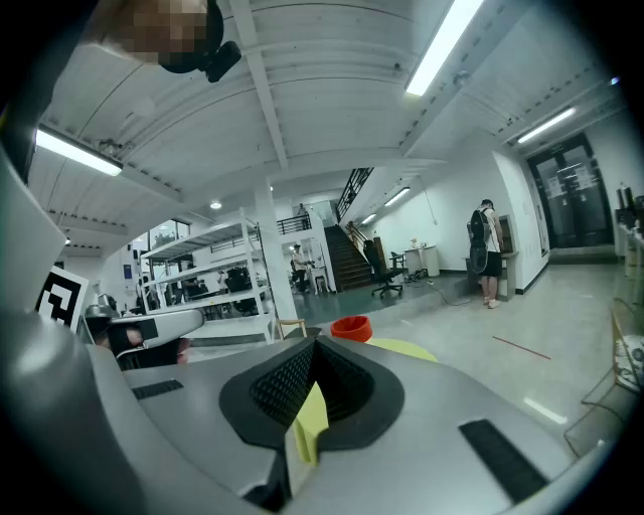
Between the spot at [396, 130] and the spot at [362, 334], the object deeper in the scene is the spot at [396, 130].
The distance between the lens and the spot at [321, 274] is 13.6 ft.
The Euclidean distance from the spot at [321, 274] to the spot at [325, 155] measures 9.5 ft.
Comparing the spot at [210, 143] and the spot at [325, 155], the more distant object is the spot at [325, 155].
